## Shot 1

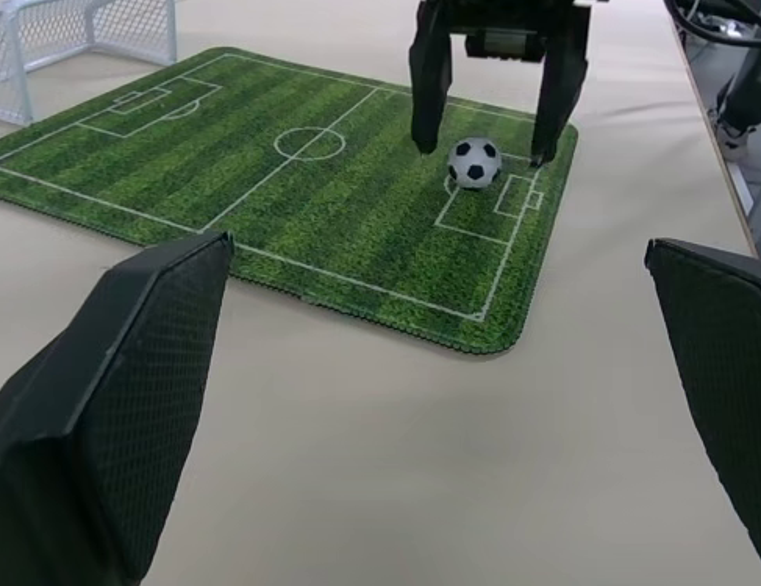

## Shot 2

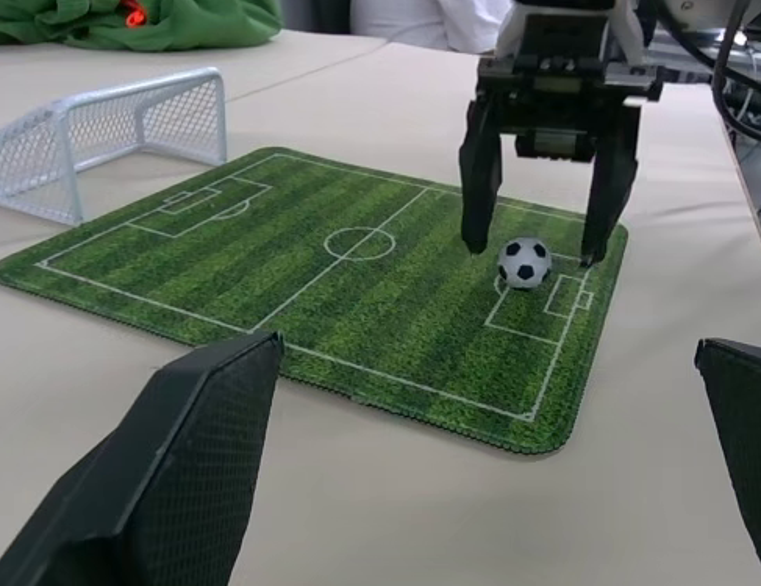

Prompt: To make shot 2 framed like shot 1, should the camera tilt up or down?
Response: Down.

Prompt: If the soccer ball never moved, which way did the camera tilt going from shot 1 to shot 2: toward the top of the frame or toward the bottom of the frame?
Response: Toward the top of the frame.

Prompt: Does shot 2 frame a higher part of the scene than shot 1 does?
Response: Yes.

